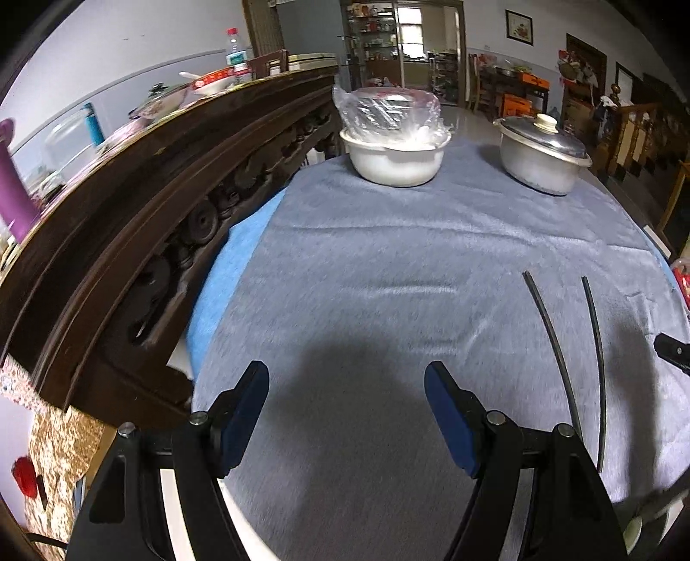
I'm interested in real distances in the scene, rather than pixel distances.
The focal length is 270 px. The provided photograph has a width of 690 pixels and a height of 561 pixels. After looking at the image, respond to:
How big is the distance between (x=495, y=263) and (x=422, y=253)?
0.298ft

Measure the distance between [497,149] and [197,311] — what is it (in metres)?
0.70

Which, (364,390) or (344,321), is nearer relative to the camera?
(364,390)

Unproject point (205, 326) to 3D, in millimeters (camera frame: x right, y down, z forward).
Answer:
(-151, 33, 258)

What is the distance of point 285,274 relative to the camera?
0.29 meters

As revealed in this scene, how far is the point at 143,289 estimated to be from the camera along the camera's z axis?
220 millimetres

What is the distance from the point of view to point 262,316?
261 millimetres

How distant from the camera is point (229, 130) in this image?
292 mm

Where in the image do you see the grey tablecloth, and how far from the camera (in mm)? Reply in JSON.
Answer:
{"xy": [367, 302], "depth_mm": 260}

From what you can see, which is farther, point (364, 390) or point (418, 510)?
point (364, 390)

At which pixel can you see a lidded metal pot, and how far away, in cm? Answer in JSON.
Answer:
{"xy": [541, 160], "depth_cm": 31.7}

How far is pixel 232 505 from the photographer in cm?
14.9

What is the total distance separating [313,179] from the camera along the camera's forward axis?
17.22 inches

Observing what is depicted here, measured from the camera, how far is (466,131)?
2.27 meters

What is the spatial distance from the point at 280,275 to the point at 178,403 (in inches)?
8.54

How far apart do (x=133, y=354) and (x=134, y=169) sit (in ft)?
0.61

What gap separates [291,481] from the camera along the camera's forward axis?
0.16 m

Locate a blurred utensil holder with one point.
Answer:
(647, 514)

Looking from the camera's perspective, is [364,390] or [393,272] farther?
[393,272]

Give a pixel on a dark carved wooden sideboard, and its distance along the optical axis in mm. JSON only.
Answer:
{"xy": [142, 225], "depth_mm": 202}

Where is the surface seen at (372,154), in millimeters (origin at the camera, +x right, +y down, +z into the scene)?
(41, -209, 350)
